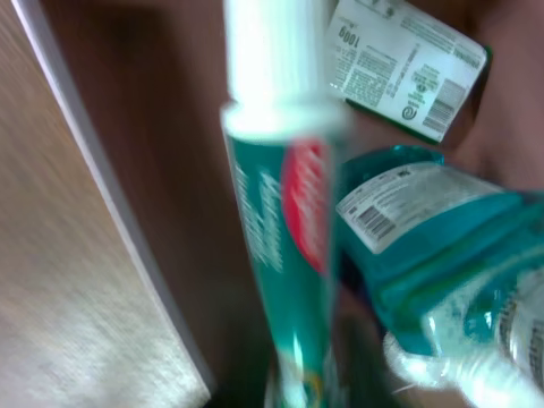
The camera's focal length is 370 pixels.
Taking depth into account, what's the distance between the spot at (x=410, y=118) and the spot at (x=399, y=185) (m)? 0.046 m
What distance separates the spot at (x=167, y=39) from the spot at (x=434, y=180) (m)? 0.149 m
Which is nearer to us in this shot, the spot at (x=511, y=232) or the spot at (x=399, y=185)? the spot at (x=511, y=232)
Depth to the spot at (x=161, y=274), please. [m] 0.139 m
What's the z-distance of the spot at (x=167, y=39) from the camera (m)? 0.189 m
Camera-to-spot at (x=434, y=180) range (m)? 0.162 m
